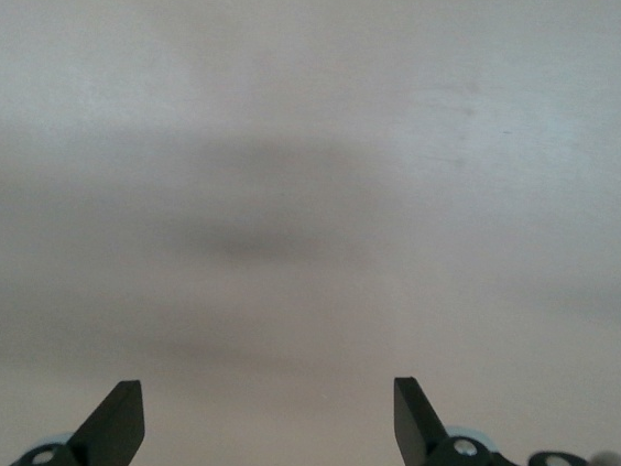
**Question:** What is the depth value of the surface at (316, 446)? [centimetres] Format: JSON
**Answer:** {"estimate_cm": 48.8}

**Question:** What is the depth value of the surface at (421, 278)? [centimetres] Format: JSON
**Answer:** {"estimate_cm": 43.4}

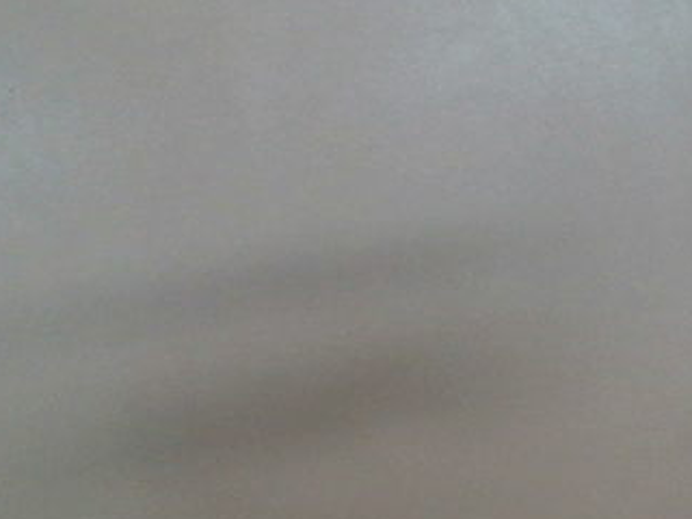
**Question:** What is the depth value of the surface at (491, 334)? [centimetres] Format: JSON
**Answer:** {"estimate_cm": 63.3}

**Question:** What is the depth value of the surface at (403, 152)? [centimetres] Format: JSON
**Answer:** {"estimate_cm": 62.1}

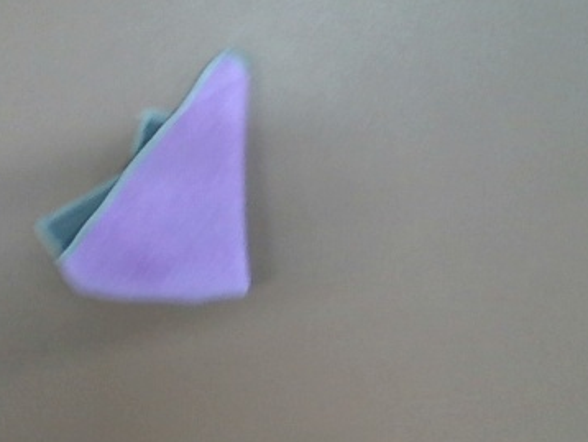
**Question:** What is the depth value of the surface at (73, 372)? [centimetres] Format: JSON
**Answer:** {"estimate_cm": 48.8}

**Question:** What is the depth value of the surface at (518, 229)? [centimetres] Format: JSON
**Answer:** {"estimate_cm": 51.1}

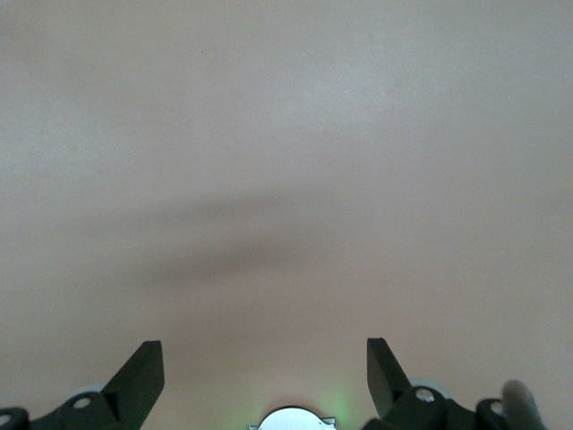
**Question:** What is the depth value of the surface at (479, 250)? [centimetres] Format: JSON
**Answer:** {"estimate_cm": 63.8}

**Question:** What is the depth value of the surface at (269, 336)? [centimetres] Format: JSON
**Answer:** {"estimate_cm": 67.9}

